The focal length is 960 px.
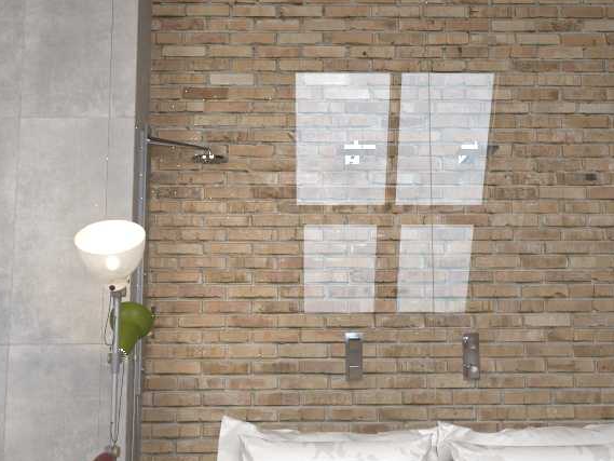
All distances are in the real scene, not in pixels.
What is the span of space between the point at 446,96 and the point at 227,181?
1.04 metres

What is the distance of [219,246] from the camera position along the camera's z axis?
4134 millimetres

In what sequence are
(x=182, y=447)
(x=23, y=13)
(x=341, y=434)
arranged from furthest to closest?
(x=23, y=13)
(x=182, y=447)
(x=341, y=434)

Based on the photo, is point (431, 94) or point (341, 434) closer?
point (341, 434)

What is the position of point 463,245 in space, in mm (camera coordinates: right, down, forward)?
(677, 65, 4132)

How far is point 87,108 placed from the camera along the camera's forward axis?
484 cm

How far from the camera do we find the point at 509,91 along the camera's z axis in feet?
13.8

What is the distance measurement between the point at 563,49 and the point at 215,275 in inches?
72.6

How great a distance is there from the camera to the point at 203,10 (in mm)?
4250

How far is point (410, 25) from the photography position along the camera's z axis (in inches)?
167

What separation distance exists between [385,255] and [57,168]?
178cm

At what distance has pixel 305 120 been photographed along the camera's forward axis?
4195 millimetres

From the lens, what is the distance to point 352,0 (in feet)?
14.0

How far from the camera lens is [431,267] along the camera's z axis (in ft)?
13.5

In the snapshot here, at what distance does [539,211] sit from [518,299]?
40cm

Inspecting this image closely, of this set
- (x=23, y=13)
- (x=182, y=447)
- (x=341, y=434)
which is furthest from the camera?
(x=23, y=13)

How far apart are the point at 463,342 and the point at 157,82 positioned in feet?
5.73

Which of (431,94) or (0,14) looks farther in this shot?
(0,14)

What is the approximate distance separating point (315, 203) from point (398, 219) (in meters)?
0.37

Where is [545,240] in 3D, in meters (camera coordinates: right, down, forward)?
(1.03, 0.04, 4.13)

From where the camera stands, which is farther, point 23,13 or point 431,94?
point 23,13

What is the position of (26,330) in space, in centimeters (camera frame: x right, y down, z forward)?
(-136, 49, 472)

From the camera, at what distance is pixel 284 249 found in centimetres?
413
